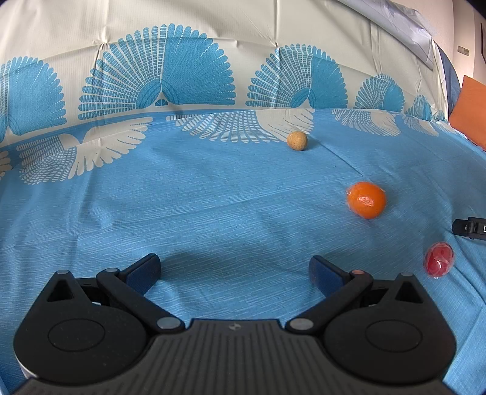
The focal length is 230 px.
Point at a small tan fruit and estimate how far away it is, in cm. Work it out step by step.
Location: (297, 139)
Edge pixels: (286, 141), (307, 141)
Size in the image = 307 - 286 = 21 px
Actual size ≈ 2.8 cm
Depth = focal length * actual size / size in the image = 230 * 2.8 / 21 = 30.7 cm
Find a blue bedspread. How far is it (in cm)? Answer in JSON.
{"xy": [235, 220], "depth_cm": 18.5}
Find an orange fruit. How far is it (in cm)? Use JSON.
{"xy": [367, 199], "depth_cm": 18.5}
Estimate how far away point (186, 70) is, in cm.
32.8
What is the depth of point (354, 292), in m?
0.075
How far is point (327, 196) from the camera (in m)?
0.215
